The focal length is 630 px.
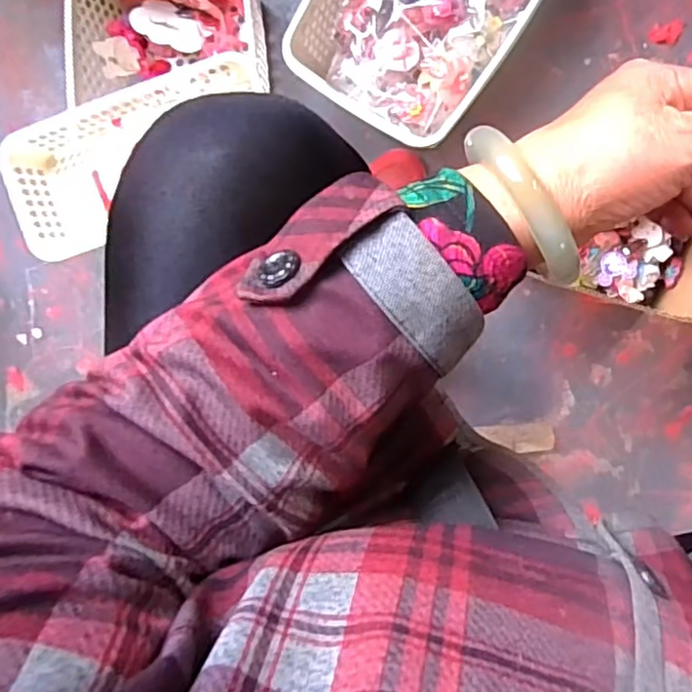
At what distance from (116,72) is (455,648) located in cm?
72.4

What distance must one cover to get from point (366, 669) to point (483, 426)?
54.1 cm

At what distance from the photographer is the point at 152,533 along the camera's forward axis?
0.810 feet

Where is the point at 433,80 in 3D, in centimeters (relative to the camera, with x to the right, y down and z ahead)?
(9.6, -28.7, 64.4)

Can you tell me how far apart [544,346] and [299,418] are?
53.2cm

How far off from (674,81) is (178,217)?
0.216 m

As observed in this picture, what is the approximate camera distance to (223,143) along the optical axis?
0.283 meters

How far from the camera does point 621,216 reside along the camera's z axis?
22.8 cm

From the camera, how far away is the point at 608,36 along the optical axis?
65.2 centimetres

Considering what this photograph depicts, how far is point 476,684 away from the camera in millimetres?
190

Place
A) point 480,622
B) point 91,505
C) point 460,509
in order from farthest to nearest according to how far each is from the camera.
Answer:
point 460,509
point 91,505
point 480,622

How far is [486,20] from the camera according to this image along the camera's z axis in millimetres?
621

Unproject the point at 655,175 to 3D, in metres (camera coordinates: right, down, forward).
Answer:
(0.116, -0.063, 0.213)

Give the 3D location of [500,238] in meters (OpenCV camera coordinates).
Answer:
(0.059, -0.041, 0.228)

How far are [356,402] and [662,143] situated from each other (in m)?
0.151

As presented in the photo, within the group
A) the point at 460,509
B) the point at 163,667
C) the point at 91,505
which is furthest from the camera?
the point at 460,509

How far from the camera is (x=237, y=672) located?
7.49 inches

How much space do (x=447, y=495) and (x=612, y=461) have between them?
48.8 cm

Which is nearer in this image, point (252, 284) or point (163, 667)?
point (163, 667)

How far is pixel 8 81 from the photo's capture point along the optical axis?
806 mm

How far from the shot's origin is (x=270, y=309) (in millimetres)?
246

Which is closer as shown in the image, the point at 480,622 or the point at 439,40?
the point at 480,622

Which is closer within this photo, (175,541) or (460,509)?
(175,541)
